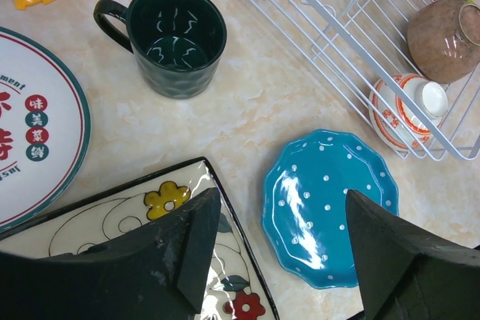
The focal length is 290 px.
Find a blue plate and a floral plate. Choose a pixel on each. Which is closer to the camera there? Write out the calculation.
Blue plate: pixel (327, 200), depth ≈ 37.4 cm
Floral plate: pixel (127, 207), depth ≈ 28.8 cm
Comparison: 28.8 < 37.4
Closer: floral plate
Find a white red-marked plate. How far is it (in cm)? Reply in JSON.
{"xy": [27, 127], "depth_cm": 27.9}
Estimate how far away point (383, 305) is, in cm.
9.3
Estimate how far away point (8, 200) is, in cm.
26.1
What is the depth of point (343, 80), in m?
0.43
